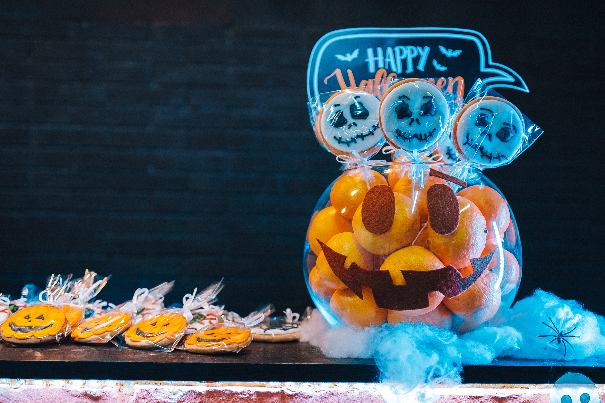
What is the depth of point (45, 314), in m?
0.638
